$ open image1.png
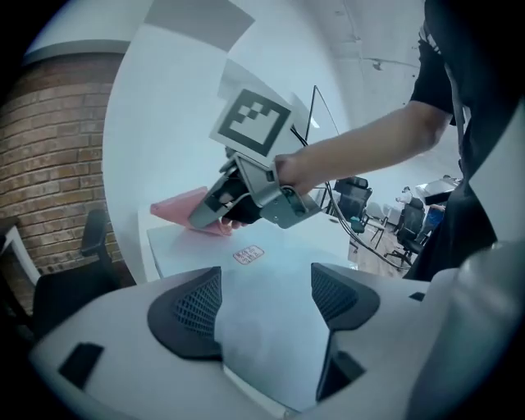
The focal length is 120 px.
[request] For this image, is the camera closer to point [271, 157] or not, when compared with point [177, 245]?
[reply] Yep
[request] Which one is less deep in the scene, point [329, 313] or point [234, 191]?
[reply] Point [329, 313]
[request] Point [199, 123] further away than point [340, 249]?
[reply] Yep
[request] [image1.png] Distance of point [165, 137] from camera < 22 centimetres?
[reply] Nope
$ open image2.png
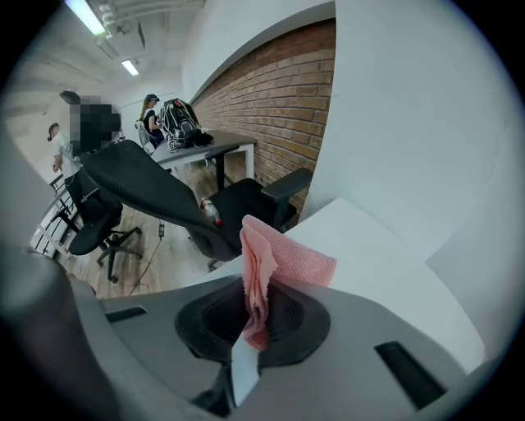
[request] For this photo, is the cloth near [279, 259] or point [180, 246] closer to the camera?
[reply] The cloth near [279, 259]
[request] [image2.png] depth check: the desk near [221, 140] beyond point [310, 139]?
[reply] Yep
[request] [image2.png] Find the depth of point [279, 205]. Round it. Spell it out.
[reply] Forty-six centimetres
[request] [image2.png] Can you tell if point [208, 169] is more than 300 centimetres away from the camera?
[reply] Nope
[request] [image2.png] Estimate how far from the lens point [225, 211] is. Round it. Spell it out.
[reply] Seventy-two centimetres
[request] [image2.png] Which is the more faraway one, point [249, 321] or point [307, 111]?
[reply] Point [307, 111]
